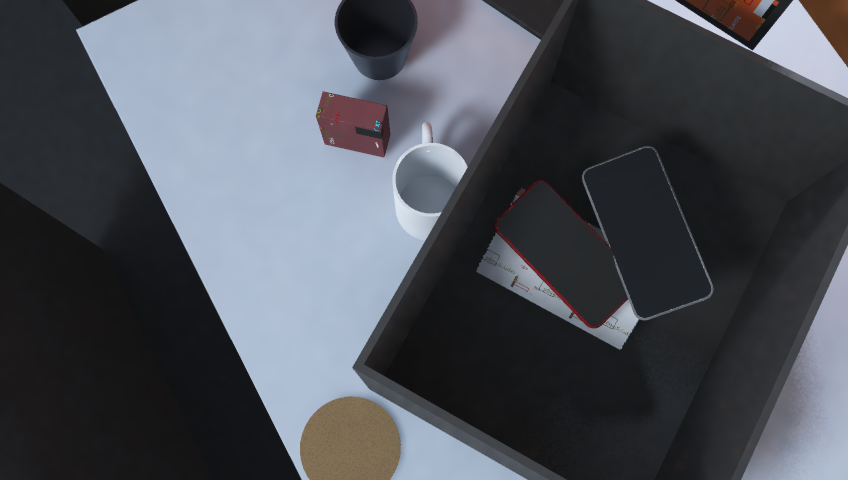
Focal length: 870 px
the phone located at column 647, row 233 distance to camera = 83.4 centimetres.
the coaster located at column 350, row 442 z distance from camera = 87.5 centimetres.
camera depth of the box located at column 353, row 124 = 87.5 centimetres.
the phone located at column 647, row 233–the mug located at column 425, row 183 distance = 24.5 centimetres.
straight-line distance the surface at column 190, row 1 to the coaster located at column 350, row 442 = 53.2 centimetres.
